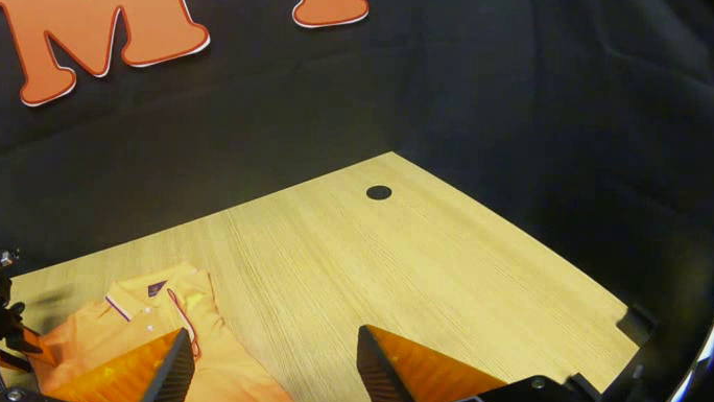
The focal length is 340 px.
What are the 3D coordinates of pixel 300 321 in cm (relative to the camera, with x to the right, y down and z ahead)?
(-6.6, 17.7, 40.7)

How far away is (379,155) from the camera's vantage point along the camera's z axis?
2.596 feet

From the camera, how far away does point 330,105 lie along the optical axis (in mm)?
638

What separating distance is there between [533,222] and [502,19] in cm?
55.6

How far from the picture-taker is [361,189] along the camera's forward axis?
69.3cm

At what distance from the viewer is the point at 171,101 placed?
477mm

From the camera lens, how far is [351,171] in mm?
768

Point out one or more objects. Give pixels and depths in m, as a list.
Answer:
- collar (138, 292): 0.437 m

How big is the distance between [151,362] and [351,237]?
0.464 meters

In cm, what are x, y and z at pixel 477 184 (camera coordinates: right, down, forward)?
(31.5, -4.5, 83.1)

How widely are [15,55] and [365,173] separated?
0.752 m

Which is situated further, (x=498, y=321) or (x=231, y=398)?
(x=498, y=321)

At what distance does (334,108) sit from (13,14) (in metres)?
0.639

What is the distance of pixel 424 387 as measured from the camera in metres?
0.097

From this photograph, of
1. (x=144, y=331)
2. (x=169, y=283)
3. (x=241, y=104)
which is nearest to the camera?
(x=144, y=331)

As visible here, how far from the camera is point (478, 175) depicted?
2.678 ft

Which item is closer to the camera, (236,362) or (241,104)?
(236,362)

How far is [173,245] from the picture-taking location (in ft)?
1.848
